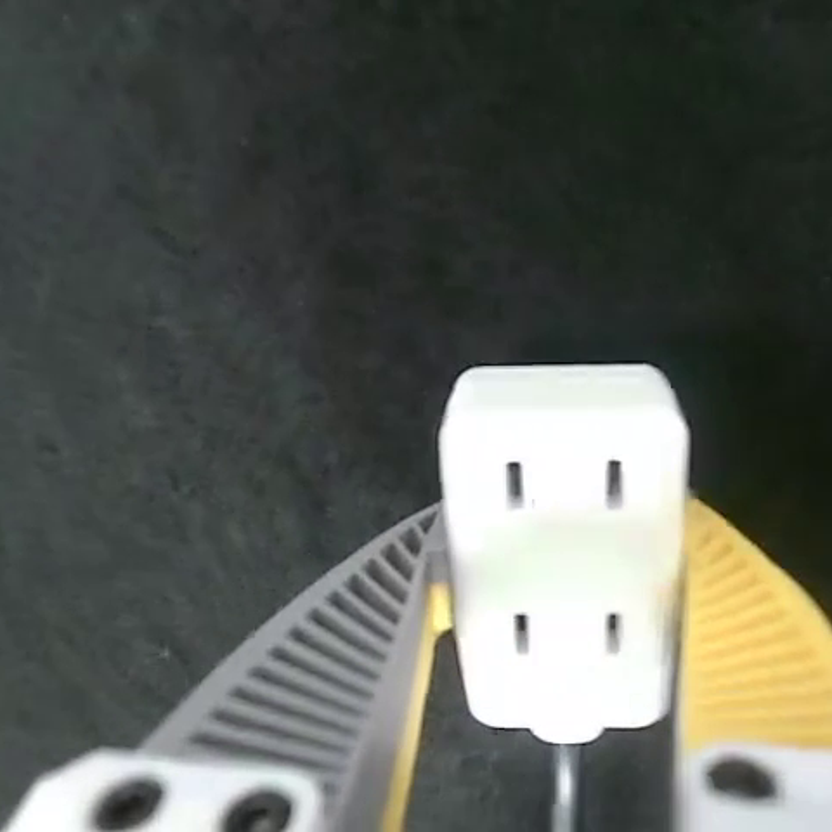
| estimated width of the white socket block at pixel column 564, row 434 | 3.0 cm. |
| the white socket block at pixel column 564, row 434 length estimate | 5.3 cm. |
